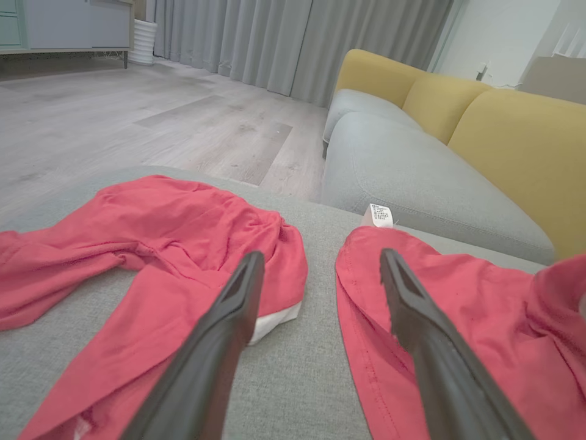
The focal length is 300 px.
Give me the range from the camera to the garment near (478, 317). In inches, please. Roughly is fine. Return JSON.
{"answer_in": 10}
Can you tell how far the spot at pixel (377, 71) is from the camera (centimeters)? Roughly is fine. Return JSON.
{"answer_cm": 258}
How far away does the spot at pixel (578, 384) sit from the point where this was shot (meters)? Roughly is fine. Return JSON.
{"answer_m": 0.20}
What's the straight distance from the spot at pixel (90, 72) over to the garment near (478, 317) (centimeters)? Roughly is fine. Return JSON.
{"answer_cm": 278}
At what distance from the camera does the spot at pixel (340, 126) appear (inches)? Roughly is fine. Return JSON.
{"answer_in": 55}
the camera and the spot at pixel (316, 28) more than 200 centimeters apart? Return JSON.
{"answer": true}
